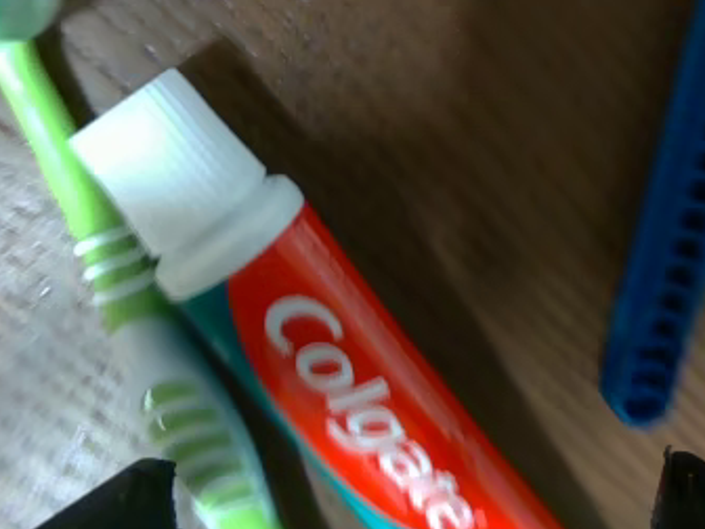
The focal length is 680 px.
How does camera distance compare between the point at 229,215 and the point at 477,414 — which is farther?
the point at 477,414

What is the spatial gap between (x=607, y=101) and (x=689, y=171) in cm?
1.6

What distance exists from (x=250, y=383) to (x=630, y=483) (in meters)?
0.08

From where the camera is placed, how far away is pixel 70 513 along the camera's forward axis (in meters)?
0.08

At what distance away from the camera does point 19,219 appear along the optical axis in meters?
0.10

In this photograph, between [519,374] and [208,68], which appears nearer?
[208,68]

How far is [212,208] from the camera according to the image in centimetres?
8.7

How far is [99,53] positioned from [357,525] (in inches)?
3.48

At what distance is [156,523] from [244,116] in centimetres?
5.7

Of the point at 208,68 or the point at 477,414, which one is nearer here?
the point at 208,68

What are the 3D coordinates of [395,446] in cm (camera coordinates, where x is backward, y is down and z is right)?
(-9.8, 2.6, 0.6)

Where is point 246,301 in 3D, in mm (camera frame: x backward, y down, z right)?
(-89, 5, -13)

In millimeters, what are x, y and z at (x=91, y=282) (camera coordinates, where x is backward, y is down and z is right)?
(-105, 3, -39)

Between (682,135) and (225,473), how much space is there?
0.09m

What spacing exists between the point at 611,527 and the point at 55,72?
125 mm

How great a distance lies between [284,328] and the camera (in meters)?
0.09

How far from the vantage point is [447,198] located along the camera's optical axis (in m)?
0.11

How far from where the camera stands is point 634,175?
0.353 feet

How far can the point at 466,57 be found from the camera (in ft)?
0.33

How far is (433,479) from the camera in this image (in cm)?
10.1

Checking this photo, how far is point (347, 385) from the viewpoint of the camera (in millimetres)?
94
